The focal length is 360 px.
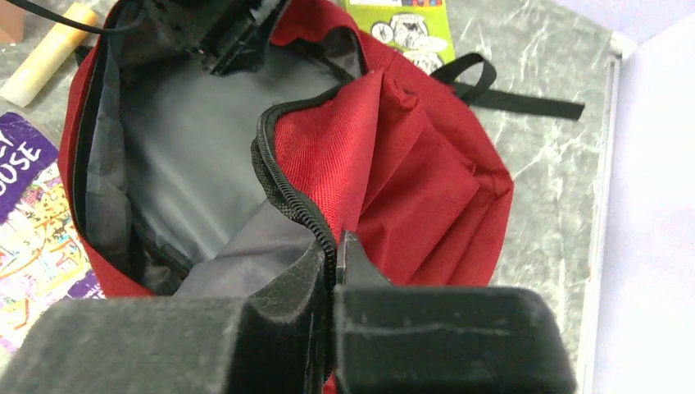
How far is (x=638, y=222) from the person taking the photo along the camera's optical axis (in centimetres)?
48.0

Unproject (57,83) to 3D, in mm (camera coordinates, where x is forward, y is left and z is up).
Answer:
(351, 295, 111)

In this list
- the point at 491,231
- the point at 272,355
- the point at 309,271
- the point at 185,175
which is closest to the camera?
the point at 272,355

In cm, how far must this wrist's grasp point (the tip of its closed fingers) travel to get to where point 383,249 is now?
17.0

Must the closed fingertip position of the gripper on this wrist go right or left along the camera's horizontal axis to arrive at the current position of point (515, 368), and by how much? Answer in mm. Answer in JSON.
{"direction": "right", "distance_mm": 19}

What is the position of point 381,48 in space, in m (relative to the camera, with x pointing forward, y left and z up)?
(0.351, -0.027, 0.145)

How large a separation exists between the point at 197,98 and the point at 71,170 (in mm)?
140

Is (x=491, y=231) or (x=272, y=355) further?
(x=491, y=231)

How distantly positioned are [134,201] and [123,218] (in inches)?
1.44

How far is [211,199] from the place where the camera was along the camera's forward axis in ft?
1.109

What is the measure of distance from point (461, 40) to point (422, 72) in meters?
0.169

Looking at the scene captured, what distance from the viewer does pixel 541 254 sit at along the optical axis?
44.8cm

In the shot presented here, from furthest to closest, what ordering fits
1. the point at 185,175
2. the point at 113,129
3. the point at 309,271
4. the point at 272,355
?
the point at 185,175 → the point at 113,129 → the point at 309,271 → the point at 272,355

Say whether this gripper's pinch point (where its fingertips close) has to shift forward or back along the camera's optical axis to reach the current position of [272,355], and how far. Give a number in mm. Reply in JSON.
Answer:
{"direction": "back", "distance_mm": 103}

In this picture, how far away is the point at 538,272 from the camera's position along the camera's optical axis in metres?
0.441

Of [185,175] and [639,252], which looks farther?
[639,252]

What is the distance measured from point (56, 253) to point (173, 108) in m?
0.161

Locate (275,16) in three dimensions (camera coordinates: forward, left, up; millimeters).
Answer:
(254, 56, 128)

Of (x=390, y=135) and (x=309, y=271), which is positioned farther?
(x=390, y=135)

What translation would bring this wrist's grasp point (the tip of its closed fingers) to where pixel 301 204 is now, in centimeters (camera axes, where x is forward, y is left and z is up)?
(0.1, 1.7, 1.5)

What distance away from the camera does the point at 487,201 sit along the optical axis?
0.386 metres

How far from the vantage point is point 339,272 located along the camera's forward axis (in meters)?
0.096

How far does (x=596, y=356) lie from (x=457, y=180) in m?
0.330

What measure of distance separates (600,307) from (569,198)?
160 millimetres

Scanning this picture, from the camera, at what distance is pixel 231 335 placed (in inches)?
1.27

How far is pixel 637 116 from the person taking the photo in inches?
21.17

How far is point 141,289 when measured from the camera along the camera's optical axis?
269 mm
